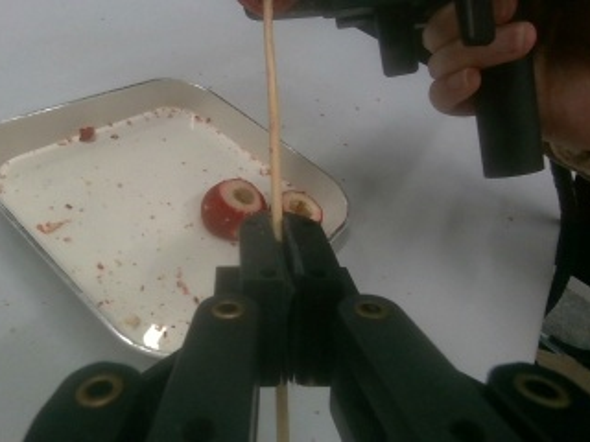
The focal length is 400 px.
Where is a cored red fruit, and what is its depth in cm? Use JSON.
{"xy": [233, 199], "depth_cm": 19.2}
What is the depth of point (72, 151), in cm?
21.2
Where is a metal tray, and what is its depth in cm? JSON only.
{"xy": [98, 197], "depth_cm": 19.6}
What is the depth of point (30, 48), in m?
0.27
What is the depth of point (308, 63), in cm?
38.1
